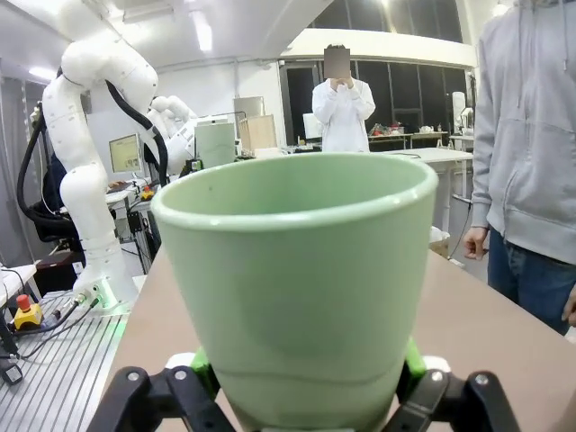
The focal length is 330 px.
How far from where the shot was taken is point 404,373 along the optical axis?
99 mm

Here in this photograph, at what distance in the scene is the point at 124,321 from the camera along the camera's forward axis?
74.4cm

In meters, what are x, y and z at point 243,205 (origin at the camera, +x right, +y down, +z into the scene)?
(-0.016, -0.007, 0.118)

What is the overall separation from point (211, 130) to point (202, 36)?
169.37 inches

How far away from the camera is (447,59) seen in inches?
217.72

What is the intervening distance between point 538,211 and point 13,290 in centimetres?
140.9

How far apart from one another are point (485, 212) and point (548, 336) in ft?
1.669

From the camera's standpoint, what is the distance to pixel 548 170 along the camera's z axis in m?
0.487

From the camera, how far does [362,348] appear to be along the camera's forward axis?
70mm

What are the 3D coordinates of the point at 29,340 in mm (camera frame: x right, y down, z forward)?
(-712, 315, 641)

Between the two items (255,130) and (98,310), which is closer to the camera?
(98,310)

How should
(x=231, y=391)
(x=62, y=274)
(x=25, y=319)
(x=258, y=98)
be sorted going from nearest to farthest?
(x=231, y=391), (x=25, y=319), (x=62, y=274), (x=258, y=98)

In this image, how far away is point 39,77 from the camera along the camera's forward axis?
11.347 feet

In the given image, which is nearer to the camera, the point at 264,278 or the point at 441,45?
the point at 264,278

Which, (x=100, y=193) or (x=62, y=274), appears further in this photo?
(x=62, y=274)

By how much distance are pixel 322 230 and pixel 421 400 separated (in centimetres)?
6.2

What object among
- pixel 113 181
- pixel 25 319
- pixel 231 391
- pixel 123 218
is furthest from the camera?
pixel 113 181

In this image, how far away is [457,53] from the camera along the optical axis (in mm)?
5501

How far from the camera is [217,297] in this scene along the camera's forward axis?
6.6 centimetres

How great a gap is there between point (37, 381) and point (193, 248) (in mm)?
772

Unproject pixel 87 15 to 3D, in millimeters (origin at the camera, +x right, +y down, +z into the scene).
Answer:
(-2039, -2138, 2320)

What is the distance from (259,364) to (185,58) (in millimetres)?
5755

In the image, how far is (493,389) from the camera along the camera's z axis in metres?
0.074
